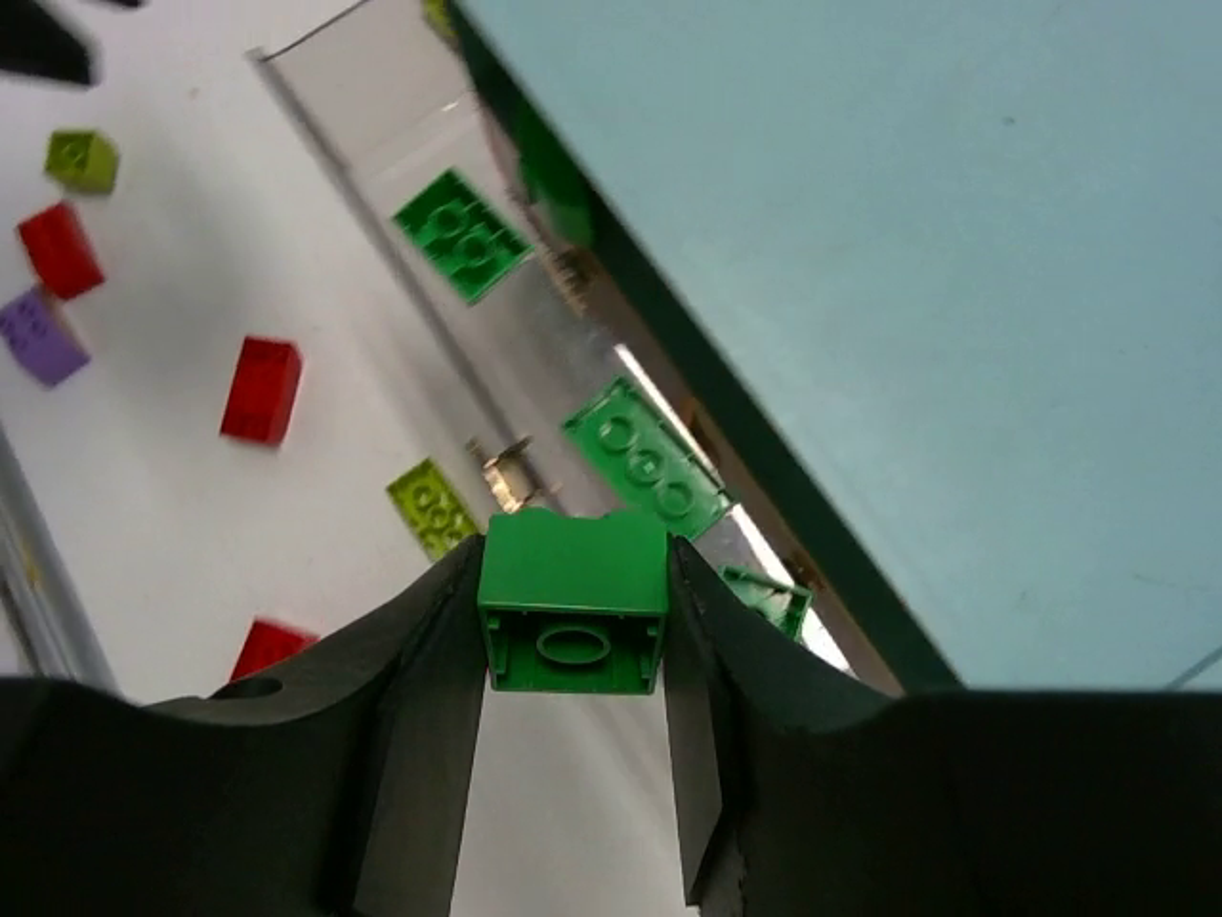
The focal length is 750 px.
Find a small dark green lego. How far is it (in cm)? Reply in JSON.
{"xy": [569, 587], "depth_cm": 12.8}
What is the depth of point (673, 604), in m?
0.119
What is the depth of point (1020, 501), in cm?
20.1
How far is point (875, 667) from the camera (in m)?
0.276
